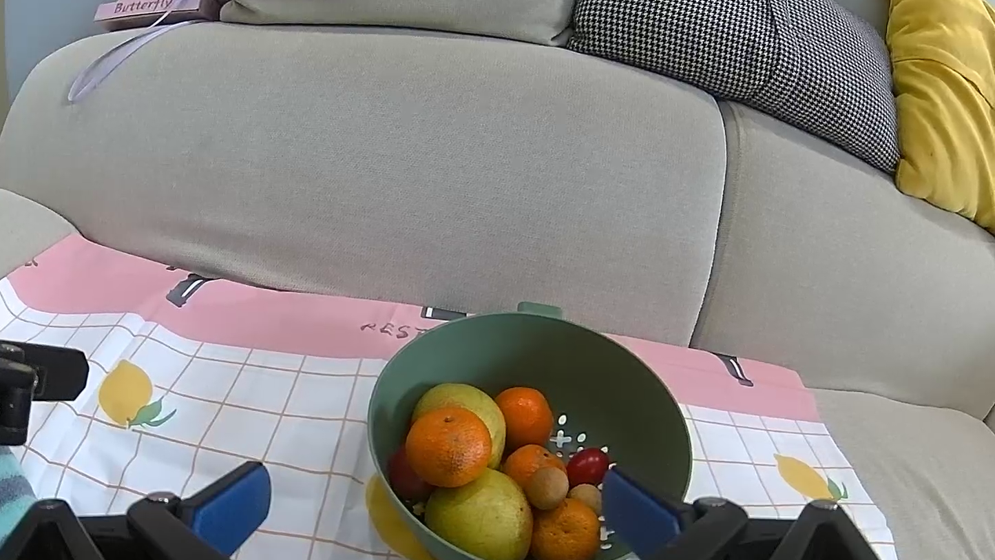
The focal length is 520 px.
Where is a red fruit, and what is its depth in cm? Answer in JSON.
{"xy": [397, 464], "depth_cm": 28.9}
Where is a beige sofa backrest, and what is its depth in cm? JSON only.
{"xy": [424, 169], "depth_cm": 48.1}
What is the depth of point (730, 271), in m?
0.50
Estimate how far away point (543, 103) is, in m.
0.47
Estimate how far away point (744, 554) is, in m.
0.08
